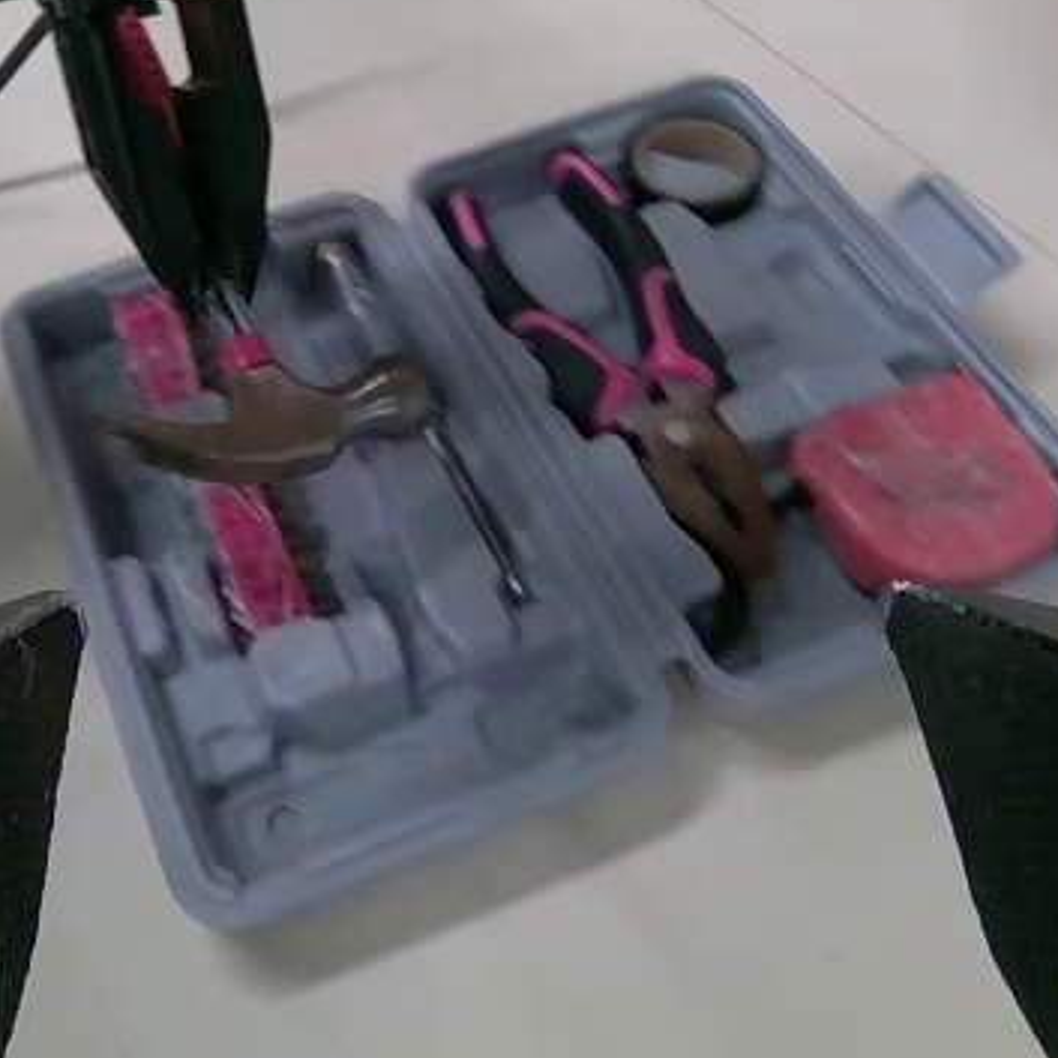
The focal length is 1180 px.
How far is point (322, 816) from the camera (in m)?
0.268
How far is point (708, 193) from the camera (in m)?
0.364
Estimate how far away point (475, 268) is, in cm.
34.7
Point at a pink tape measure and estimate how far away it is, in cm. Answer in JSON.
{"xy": [930, 487], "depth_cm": 29.0}
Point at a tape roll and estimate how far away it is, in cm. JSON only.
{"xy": [696, 193], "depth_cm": 36.4}
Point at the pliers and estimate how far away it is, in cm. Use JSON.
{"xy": [666, 427], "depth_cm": 31.2}
